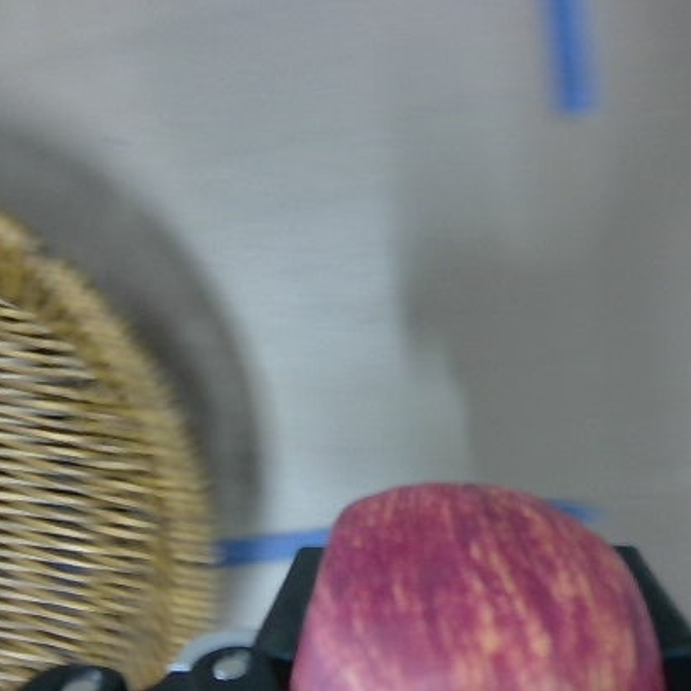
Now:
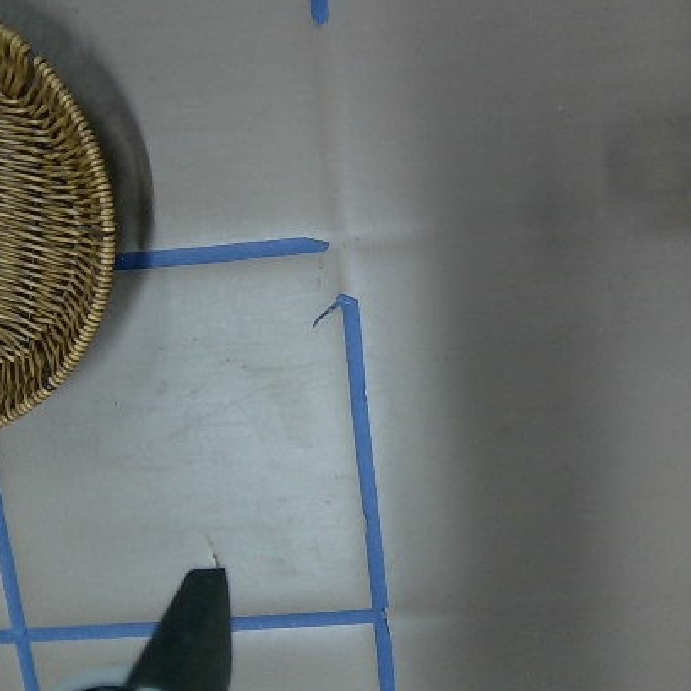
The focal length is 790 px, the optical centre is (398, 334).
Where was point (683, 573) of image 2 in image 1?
out of view
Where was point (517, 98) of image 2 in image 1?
out of view
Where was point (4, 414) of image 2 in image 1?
out of view
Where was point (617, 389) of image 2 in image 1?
out of view
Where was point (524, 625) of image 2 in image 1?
out of view
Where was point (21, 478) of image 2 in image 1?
out of view
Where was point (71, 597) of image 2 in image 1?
out of view
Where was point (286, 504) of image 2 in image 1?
out of view
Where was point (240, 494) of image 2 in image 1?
out of view
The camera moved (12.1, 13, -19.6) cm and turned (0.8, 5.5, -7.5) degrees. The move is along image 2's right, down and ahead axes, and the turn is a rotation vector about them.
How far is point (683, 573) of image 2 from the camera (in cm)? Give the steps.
In image 1: out of view, so can't triangulate
Depth by eye ≈ 48.5 cm
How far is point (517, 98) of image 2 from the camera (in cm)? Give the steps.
In image 1: out of view, so can't triangulate
Depth by eye ≈ 42.8 cm
